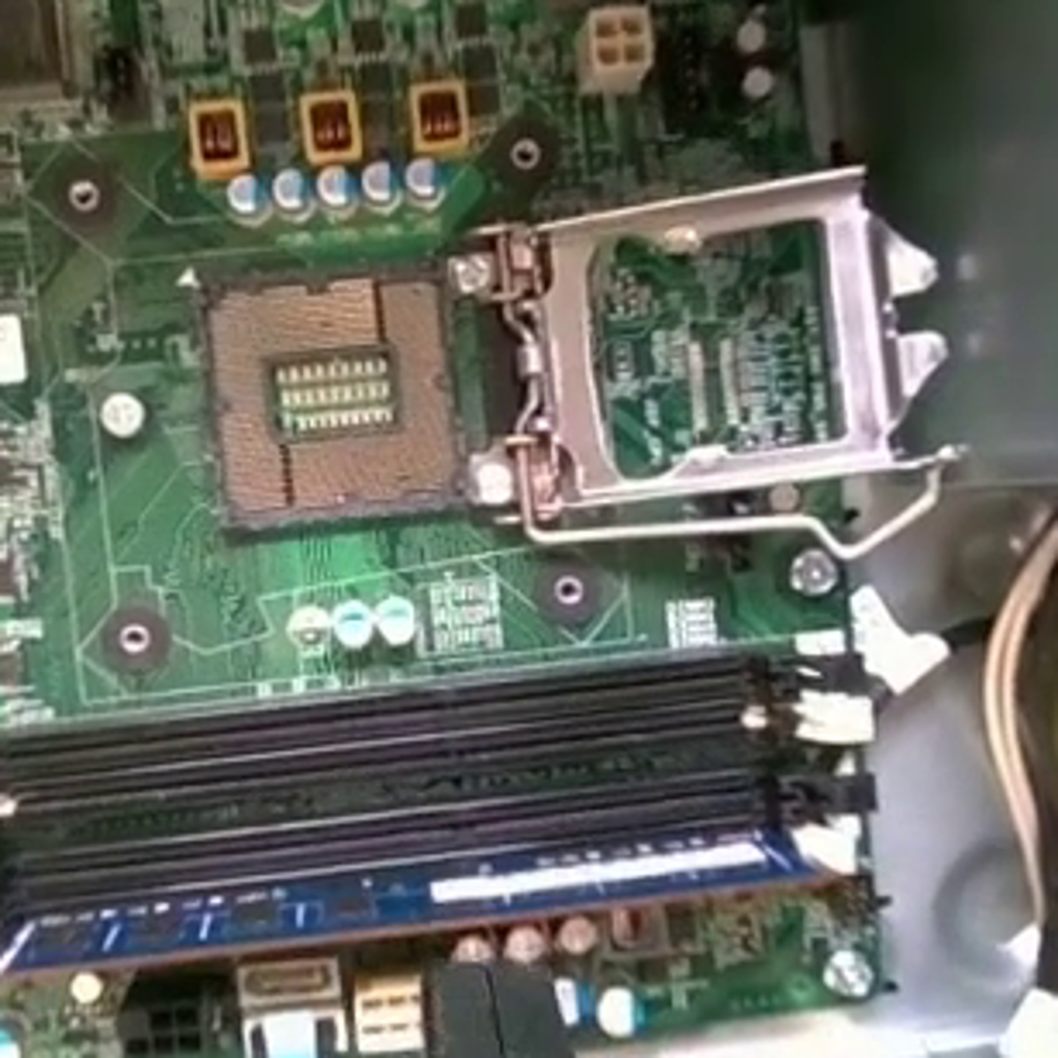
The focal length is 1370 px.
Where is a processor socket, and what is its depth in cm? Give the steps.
Location: (325, 398)
Opposite edges: (216, 409), (449, 388)
Span in pixels = √((449 - 216)² + (409 - 388)²) = 234 px
True span ≈ 3.9 cm
Distance = focal length × true span / span in pixels = 1370 × 3.9 / 234 = 22.8 cm
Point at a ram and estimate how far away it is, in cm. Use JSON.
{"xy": [425, 877], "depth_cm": 22.5}
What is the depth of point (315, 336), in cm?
23.0
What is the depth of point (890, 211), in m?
0.224
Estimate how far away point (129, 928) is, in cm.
21.6
